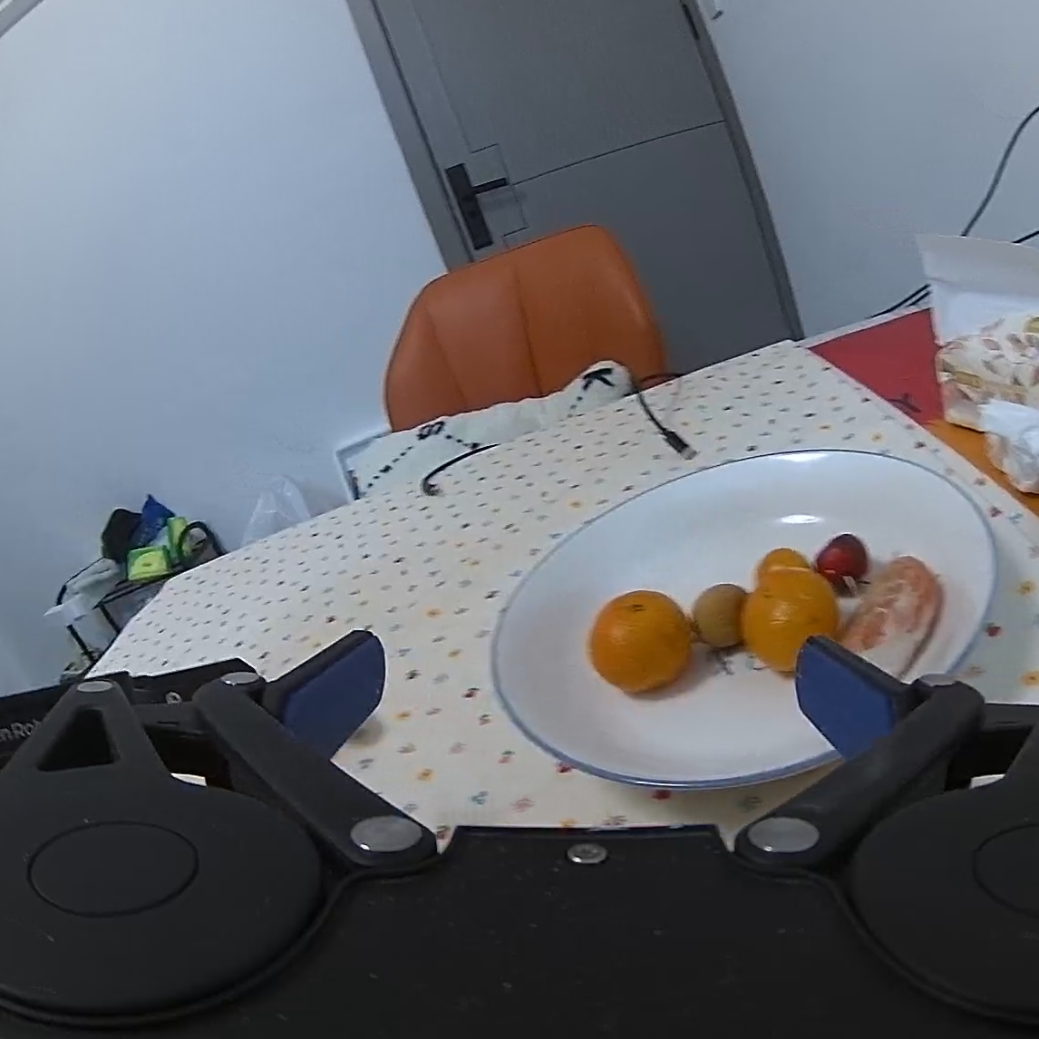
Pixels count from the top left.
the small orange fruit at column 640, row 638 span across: 4 cm
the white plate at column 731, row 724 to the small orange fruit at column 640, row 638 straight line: 5 cm
